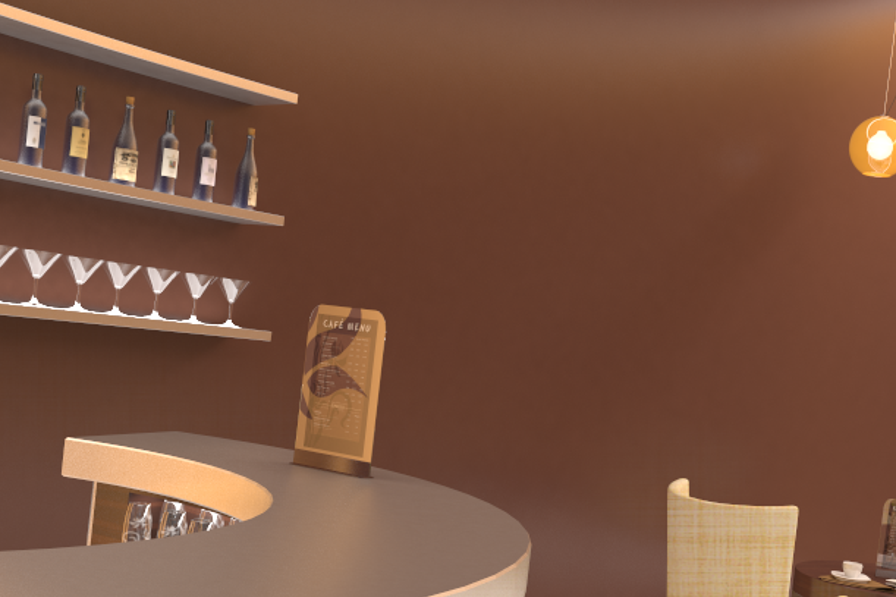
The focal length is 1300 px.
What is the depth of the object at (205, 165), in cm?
459.9
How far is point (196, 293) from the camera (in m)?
4.568
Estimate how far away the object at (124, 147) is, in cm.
434.0
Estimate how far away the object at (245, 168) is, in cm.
474.1
